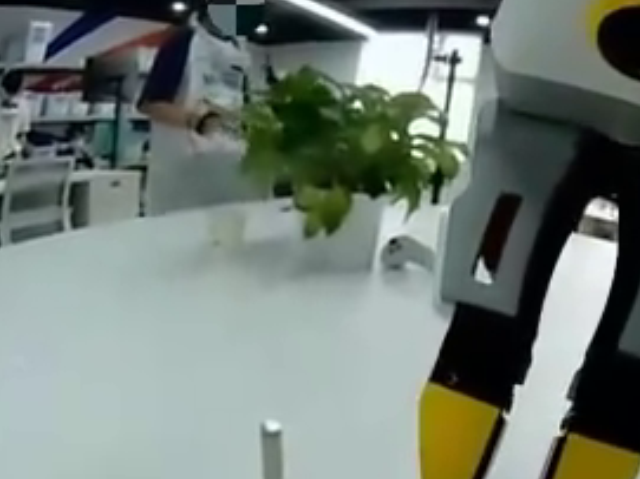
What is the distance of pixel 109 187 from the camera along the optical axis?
9.506ft

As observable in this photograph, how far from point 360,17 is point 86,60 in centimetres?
311.5

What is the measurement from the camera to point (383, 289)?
0.718 m

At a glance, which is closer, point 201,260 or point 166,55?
point 201,260

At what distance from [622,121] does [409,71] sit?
5526mm

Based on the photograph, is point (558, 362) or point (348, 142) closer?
point (558, 362)

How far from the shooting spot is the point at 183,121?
1.328 m

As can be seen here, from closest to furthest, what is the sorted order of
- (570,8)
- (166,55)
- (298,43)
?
(570,8) → (166,55) → (298,43)

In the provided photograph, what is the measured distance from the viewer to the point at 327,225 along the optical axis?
0.784 metres

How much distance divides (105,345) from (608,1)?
1.662 feet

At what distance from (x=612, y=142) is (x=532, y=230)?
3.5cm

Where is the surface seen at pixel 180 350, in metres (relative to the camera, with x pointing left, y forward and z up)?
(0.140, 0.472, -0.101)

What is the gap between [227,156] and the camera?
147.1 centimetres

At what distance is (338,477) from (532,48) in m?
0.271

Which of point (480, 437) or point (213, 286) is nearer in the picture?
point (480, 437)

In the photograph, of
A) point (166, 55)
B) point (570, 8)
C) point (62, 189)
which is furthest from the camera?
point (62, 189)

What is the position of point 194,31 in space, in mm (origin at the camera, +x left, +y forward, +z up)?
(389, 1332, 602)

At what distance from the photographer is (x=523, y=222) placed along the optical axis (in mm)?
122

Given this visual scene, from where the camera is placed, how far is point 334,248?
82.3 cm

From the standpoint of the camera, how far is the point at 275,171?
82.2 centimetres

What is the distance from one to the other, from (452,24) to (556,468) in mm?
5780

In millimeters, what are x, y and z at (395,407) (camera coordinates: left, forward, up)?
(-58, 380, -134)

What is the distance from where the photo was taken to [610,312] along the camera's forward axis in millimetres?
107
